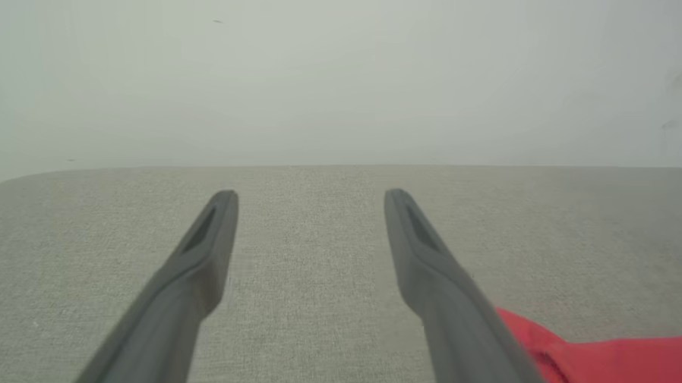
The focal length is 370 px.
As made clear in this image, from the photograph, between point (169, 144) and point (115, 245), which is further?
point (169, 144)

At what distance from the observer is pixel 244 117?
0.606 metres

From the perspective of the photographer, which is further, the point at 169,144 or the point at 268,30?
the point at 169,144

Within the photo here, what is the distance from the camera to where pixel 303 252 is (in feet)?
1.045

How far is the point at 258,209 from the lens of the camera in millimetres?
376

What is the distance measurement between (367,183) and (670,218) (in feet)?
1.090

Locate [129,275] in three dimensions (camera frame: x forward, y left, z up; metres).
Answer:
(0.282, 0.163, -0.065)

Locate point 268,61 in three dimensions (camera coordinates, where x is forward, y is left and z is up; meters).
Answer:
(0.566, 0.112, 0.204)

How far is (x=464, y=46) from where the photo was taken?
596 millimetres

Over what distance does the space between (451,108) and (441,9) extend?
16.5 cm

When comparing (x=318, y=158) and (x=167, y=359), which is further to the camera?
(x=318, y=158)

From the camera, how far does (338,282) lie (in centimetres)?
29.1

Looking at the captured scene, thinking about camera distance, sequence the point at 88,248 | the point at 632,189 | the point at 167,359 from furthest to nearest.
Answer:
the point at 632,189
the point at 88,248
the point at 167,359

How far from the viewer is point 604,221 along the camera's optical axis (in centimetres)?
39.2

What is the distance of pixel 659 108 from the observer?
70.0cm

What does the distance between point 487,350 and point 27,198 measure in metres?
0.483

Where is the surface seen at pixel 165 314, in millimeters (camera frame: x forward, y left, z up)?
(67, 32, -22)

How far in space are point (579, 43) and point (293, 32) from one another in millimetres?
478

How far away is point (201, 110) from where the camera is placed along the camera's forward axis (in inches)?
23.27

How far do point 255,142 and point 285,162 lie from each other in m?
0.062

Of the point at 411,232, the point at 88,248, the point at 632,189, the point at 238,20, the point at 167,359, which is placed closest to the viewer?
the point at 167,359

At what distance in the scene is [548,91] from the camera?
2.148ft

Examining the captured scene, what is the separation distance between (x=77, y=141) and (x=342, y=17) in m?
0.478
